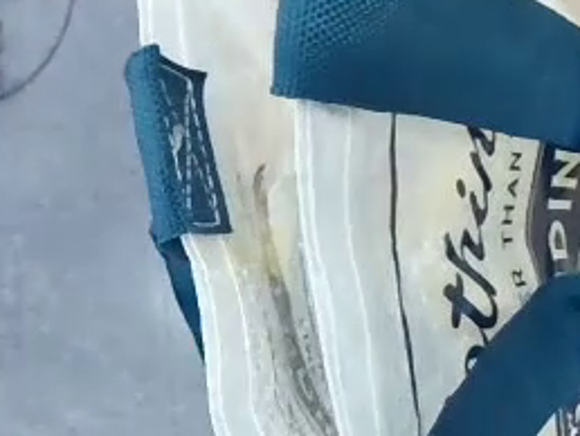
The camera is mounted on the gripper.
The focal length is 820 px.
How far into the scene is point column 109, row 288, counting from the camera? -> 156.4 centimeters
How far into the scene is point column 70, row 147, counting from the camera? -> 159.7 centimeters
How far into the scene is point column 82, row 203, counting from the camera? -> 158.8 centimeters
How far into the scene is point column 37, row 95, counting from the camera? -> 162.5 centimeters
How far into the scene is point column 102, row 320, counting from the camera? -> 157.1 centimeters
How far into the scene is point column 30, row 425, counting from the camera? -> 165.8 centimeters
